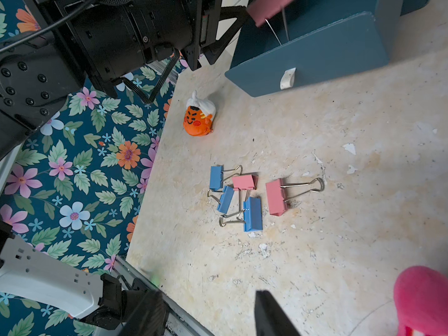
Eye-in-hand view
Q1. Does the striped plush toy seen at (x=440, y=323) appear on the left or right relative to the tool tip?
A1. right

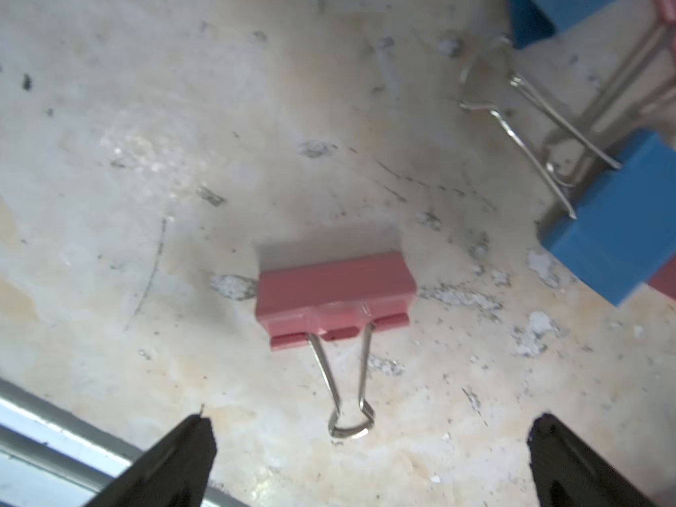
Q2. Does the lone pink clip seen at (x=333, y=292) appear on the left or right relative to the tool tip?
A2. left

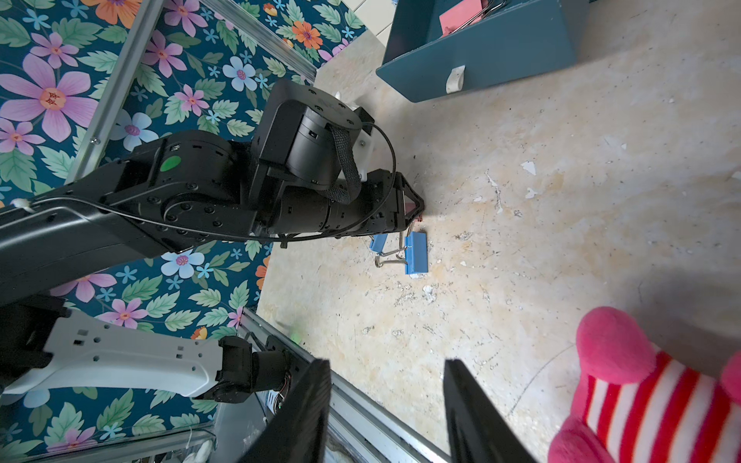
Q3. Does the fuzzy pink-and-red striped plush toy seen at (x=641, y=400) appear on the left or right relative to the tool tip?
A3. right

